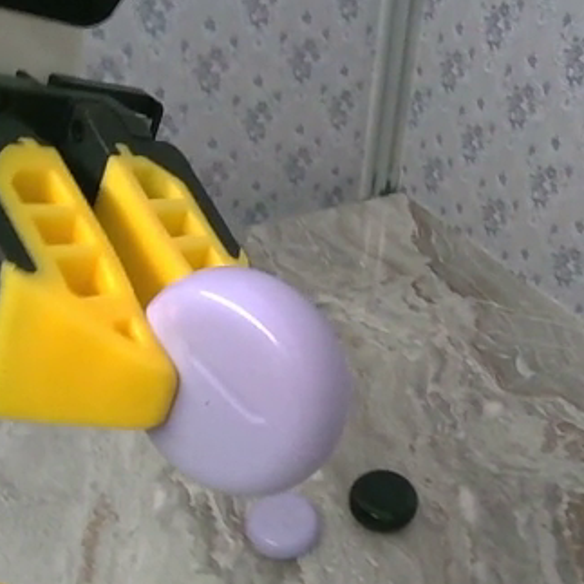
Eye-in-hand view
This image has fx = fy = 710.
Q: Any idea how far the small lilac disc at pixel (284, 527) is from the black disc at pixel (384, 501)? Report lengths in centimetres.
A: I get 7.2 centimetres.
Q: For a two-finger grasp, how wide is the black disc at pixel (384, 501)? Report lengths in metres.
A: About 0.049 metres across.
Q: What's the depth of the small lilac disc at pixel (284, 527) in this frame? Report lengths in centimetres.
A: It's 47.3 centimetres away.
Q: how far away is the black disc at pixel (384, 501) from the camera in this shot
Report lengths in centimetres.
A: It's about 49.5 centimetres away.
